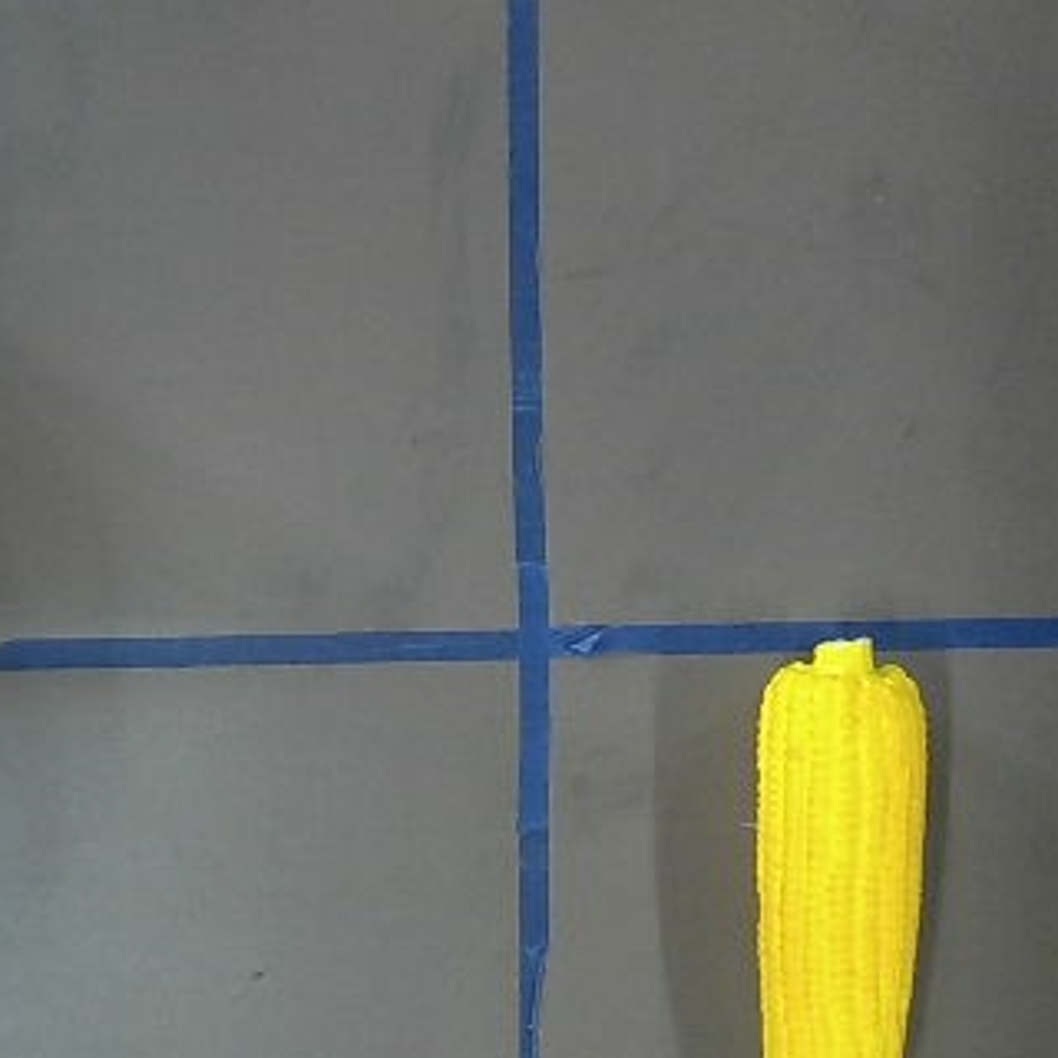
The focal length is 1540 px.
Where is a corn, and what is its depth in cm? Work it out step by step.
Location: (841, 722)
Edges: (758, 934), (917, 934)
Size in the image = 917 - 758 = 159 px
Real size ~ 4.8 cm
Distance = focal length * real size / size in the image = 1540 * 4.8 / 159 = 46.5 cm
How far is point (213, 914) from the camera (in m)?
0.509
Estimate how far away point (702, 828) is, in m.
0.505
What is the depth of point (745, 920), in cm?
50.7
